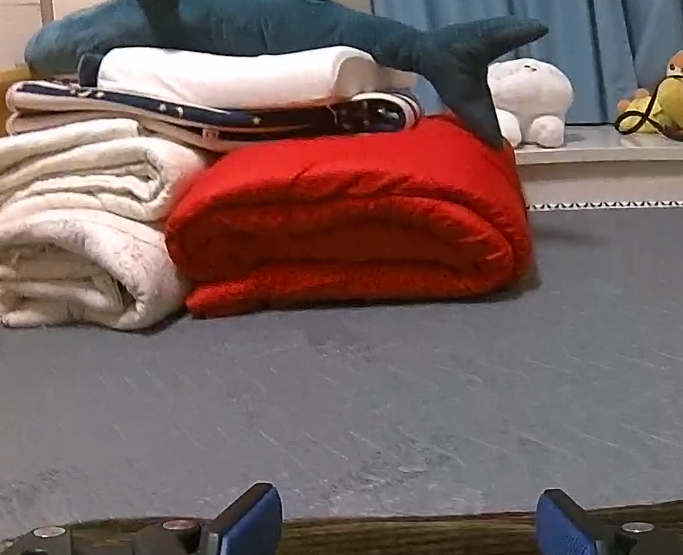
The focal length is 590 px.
Q: For this photo, is pixel 632,245 or pixel 165,397 closer to the camera?
A: Pixel 165,397, by the look of it.
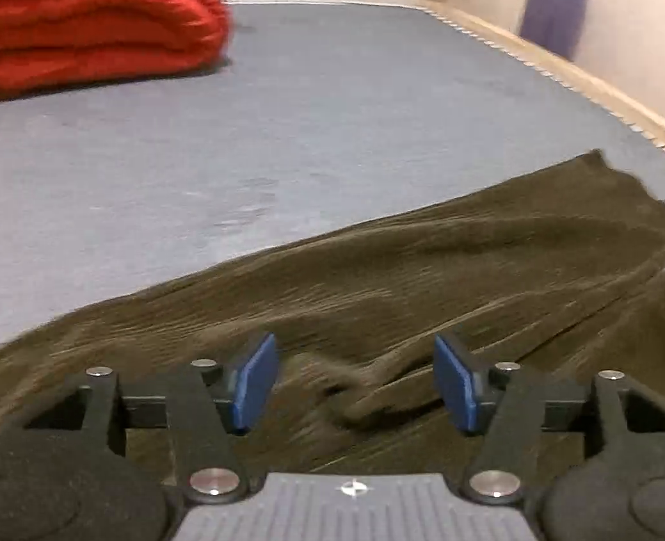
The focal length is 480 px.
Q: For this photo, is pixel 41,54 or pixel 377,491 closer to the camera?
A: Pixel 377,491, by the look of it.
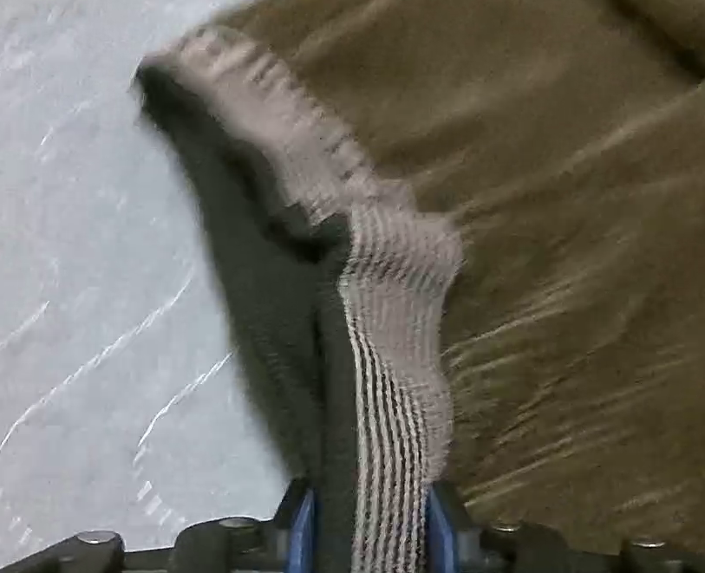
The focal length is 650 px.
Q: For this photo, is pixel 76,475 or pixel 128,152 closer to the camera?
A: Pixel 76,475, by the look of it.
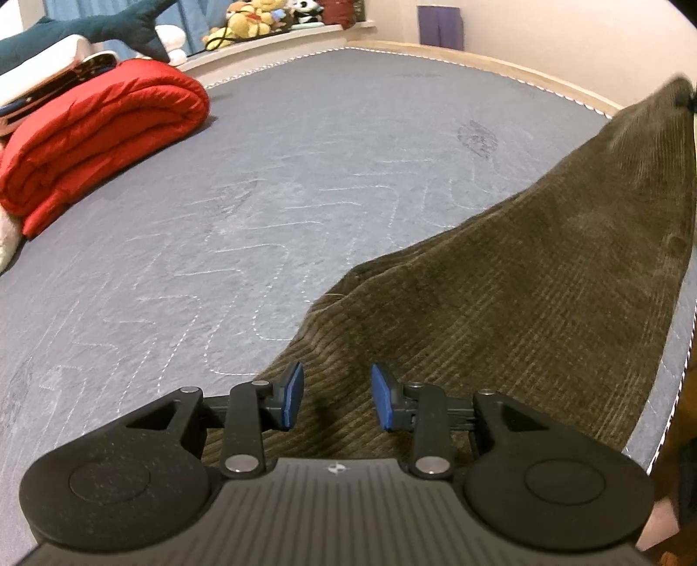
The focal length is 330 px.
Q: For this photo, is pixel 459,124 or pixel 252,113 closer to the camera?
A: Pixel 459,124, by the look of it.
